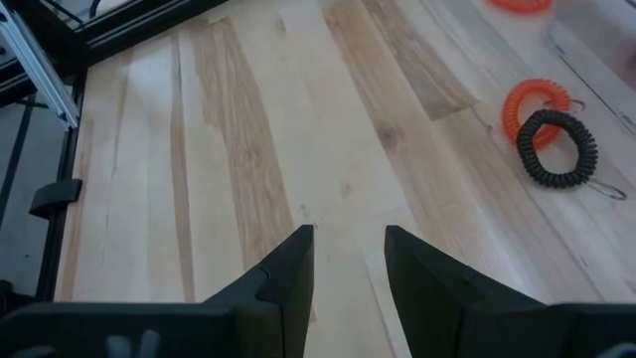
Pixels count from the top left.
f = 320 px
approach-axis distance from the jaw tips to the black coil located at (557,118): 12.0 centimetres
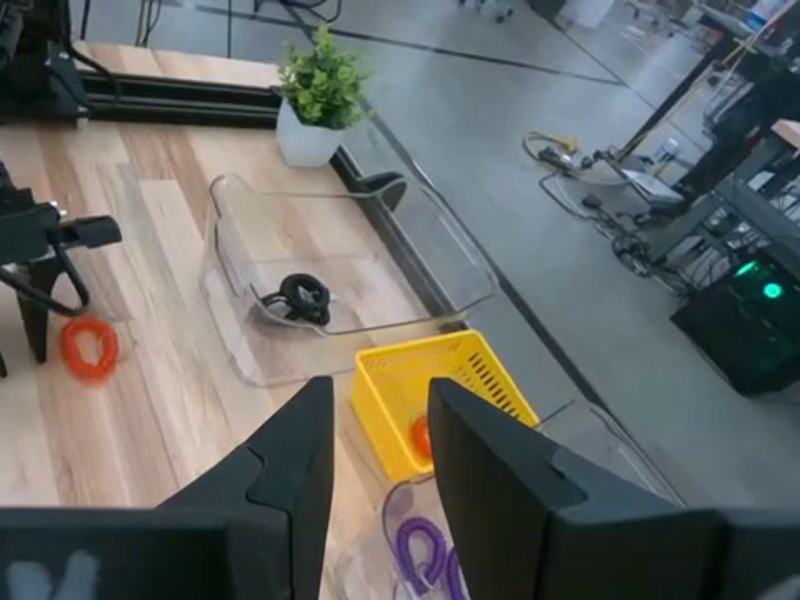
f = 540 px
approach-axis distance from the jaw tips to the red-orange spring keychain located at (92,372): 28.1 centimetres
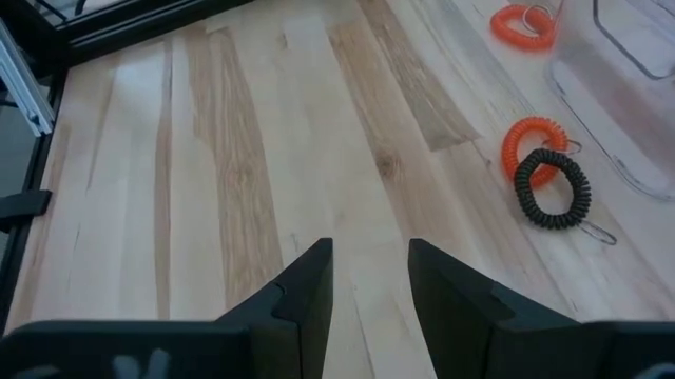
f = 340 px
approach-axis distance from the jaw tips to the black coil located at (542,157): 12.6 centimetres
